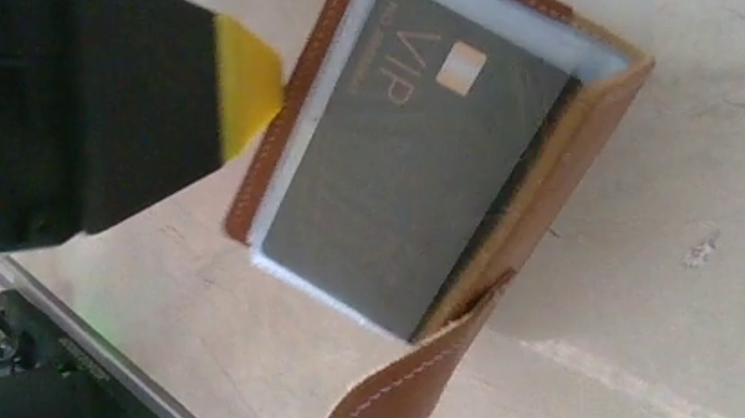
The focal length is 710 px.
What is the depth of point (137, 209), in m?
0.165
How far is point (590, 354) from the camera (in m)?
0.205
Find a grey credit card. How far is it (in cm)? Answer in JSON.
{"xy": [441, 105], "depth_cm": 16.5}
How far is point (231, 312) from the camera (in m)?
0.314
